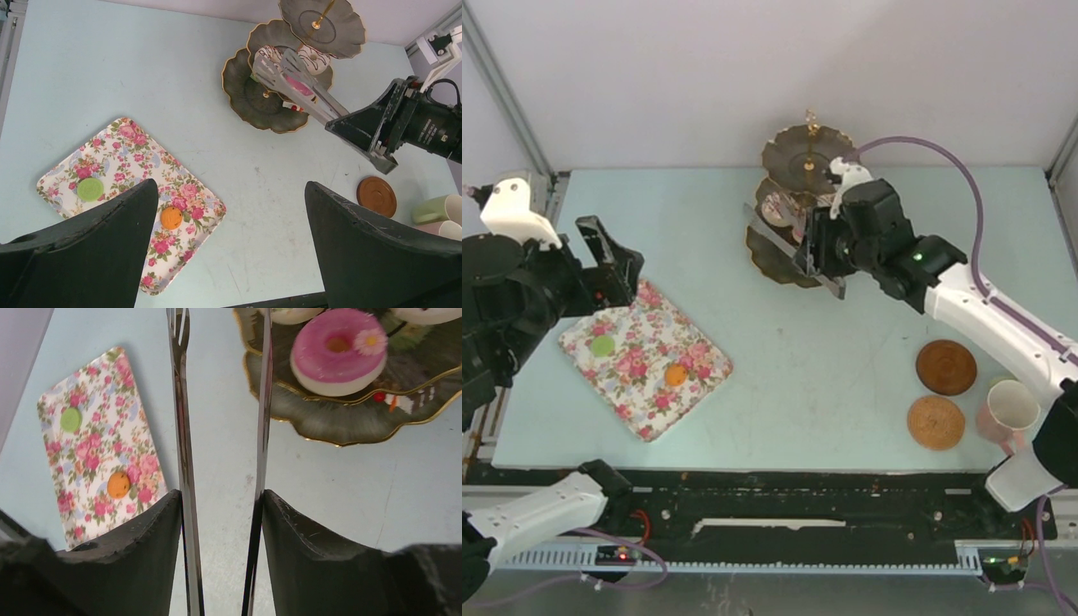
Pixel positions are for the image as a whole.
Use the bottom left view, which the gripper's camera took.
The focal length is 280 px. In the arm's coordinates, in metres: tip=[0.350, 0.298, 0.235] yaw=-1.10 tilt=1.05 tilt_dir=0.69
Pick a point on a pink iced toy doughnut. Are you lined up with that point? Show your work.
Pink iced toy doughnut: at (338, 353)
Going straight down, the gripper lands at: (284, 495)
Gap right in the picture ~ 0.066 m
Gap up in the picture ~ 0.101 m
Picture right, in the arm's axes = (cos(yaw), sin(yaw)) = (cos(-1.10), sin(-1.10)) = (0.454, -0.891)
Picture up, in the arm's axes = (-sin(yaw), cos(yaw)) = (0.891, 0.454)
Move = gap right * picture right + gap up * picture up = 0.066 * (0.454, -0.891) + 0.101 * (0.891, 0.454) = (0.120, -0.013) m
New position = tip + move = (0.350, 0.298) + (0.120, -0.013) = (0.470, 0.285) m
Length of the move = sqrt(0.120**2 + (-0.013)**2) = 0.121 m
Lined up (within 0.02 m)? 0.121 >= 0.02, so no
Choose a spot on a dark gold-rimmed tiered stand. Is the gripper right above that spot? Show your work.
Dark gold-rimmed tiered stand: at (345, 430)
Going straight down, the gripper lands at: (284, 495)
Gap right in the picture ~ 0.075 m
Gap up in the picture ~ 0.072 m
Picture right, in the arm's axes = (cos(yaw), sin(yaw)) = (cos(-1.10), sin(-1.10)) = (0.454, -0.891)
Picture up, in the arm's axes = (-sin(yaw), cos(yaw)) = (0.891, 0.454)
Move = gap right * picture right + gap up * picture up = 0.075 * (0.454, -0.891) + 0.072 * (0.891, 0.454) = (0.098, -0.034) m
New position = tip + move = (0.350, 0.298) + (0.098, -0.034) = (0.448, 0.264) m
Length of the move = sqrt(0.098**2 + (-0.034)**2) = 0.104 m
Lined up (within 0.02 m)? 0.104 >= 0.02, so no
